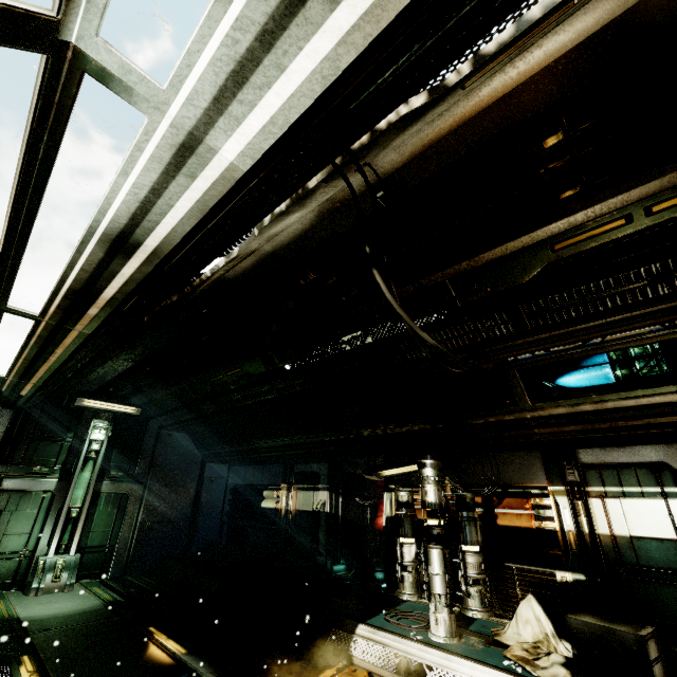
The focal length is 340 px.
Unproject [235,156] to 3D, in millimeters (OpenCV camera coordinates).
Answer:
(-606, -1072, 1989)

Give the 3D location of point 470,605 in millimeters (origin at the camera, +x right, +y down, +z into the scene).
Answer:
(1792, 3634, 4605)

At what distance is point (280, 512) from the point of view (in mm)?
9875

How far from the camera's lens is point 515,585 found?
5582mm

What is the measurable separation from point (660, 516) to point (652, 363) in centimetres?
217

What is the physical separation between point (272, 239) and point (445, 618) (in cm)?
562

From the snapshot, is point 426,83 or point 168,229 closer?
point 426,83

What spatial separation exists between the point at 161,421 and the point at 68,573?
408cm

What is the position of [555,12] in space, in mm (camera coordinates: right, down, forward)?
(1140, -1712, 1775)

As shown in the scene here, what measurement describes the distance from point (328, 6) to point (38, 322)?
464cm

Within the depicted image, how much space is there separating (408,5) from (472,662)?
243 inches

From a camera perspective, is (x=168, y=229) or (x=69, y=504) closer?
(x=168, y=229)

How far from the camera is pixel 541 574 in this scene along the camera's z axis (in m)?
5.41

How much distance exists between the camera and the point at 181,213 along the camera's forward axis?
2.41 meters

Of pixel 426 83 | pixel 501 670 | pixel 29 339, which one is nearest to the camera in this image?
pixel 426 83

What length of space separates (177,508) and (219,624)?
5491 mm

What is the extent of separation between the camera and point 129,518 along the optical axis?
9.95 meters

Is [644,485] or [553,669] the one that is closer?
[553,669]

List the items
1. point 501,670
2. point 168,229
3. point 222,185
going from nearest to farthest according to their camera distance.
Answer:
point 222,185 < point 168,229 < point 501,670

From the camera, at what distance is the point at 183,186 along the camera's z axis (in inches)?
86.7

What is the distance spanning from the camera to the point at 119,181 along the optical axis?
218 cm

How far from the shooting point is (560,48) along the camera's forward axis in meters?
2.01

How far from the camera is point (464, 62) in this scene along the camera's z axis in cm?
199
